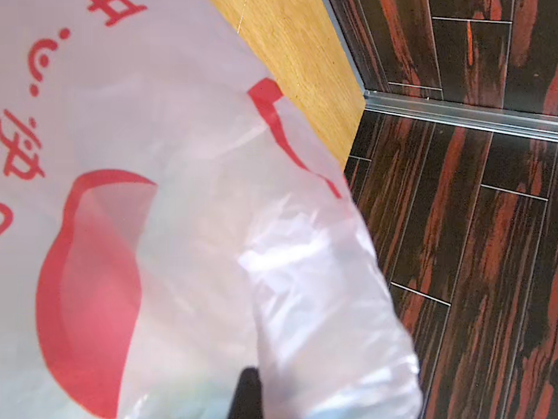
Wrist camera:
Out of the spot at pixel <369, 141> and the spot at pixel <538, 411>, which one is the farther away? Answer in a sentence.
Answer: The spot at pixel <369, 141> is the farther one.
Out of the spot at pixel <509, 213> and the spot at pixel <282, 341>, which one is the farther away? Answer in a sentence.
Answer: The spot at pixel <509, 213> is the farther one.
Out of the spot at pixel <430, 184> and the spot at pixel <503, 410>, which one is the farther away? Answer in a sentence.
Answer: The spot at pixel <430, 184> is the farther one.
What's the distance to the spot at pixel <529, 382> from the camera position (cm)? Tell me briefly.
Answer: 69.8 cm from the camera.
